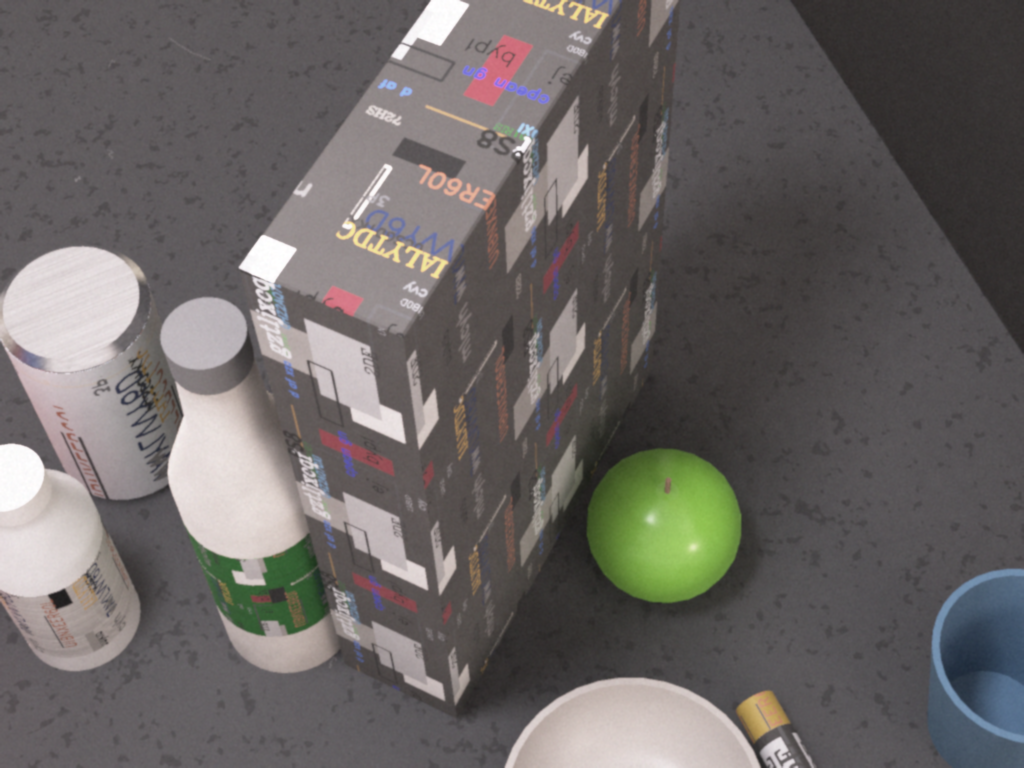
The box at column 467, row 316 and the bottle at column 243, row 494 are 5.7 inches apart.
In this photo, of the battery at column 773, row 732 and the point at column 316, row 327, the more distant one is the battery at column 773, row 732.
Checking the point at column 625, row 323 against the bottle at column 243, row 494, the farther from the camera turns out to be the point at column 625, row 323.
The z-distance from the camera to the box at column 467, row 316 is 22.6 inches.
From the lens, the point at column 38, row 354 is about 29.4 inches away.
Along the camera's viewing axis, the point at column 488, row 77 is 22.7 inches out.
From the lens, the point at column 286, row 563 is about 28.0 inches away.
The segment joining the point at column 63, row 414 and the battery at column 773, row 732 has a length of 13.2 inches.
